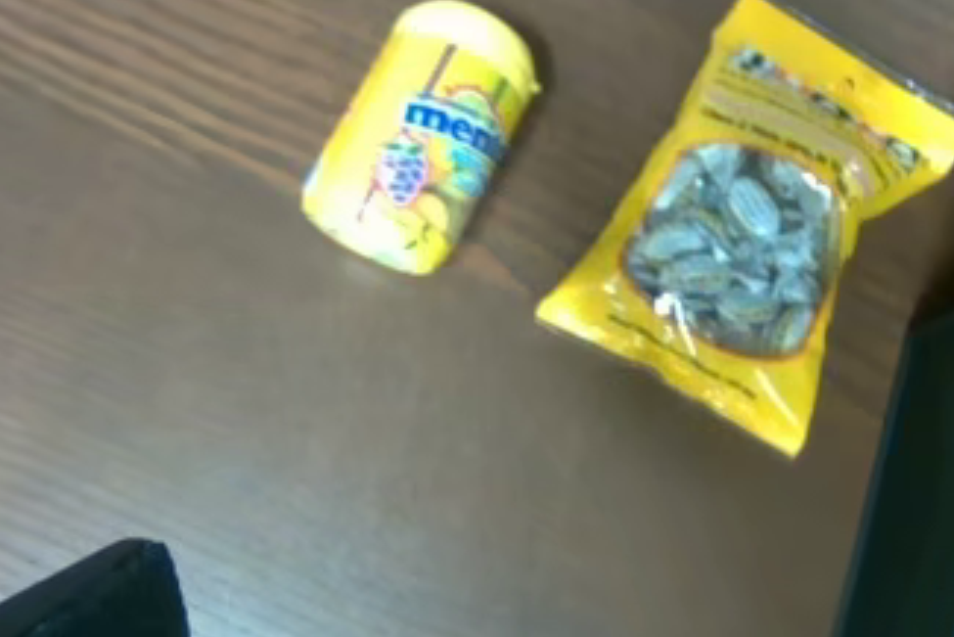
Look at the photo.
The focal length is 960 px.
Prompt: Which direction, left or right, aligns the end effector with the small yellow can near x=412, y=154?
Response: Going by the photo, left.

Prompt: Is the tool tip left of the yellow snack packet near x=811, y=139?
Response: Yep.

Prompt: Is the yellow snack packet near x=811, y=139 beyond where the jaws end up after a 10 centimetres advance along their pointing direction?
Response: Yep.

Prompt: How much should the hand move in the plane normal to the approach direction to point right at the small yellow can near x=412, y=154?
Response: The sideways and vertical offset from the gripper's axis to the small yellow can near x=412, y=154 is 6.8 centimetres to the left and 4.0 centimetres down.

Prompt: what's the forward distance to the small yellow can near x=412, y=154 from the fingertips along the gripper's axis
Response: About 23.7 centimetres.

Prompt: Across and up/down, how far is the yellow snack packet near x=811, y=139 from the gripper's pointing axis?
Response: Move 7.8 centimetres to the right and 5.2 centimetres down.

